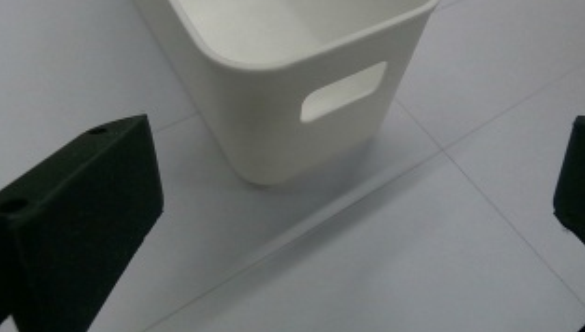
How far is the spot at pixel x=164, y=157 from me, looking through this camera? It's 0.219 meters away.
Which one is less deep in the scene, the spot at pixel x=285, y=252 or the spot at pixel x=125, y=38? The spot at pixel x=285, y=252, I think.
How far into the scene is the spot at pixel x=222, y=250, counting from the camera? It's roughly 0.194 meters from the lens.
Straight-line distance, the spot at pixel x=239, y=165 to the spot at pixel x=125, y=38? Best guess: 0.130 meters.
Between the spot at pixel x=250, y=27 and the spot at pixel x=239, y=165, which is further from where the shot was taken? I'd go with the spot at pixel x=250, y=27.
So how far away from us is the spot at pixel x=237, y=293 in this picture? The depth is 0.184 meters.
